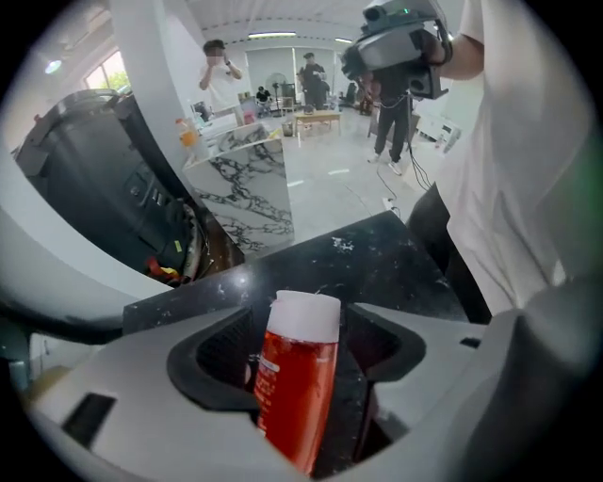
[request] Can you tell how much farther the camera is from pixel x=342, y=177 than from pixel x=200, y=154? Give it in cm. A rough figure will do.
[reply] Around 129 centimeters.
[request] Give me the depth of pixel x=206, y=189. Give it in cm. A rough figure will do.
[reply] Around 60 centimeters.
[request] From the camera, how far is pixel x=379, y=312? Give it in cm. A rough figure will do.
[reply] Around 6 centimeters.
[request] I want the depth gap: how far behind pixel x=362, y=224 is pixel x=426, y=175? Give it in cm. A rough figure will do.
[reply] Around 159 centimeters.
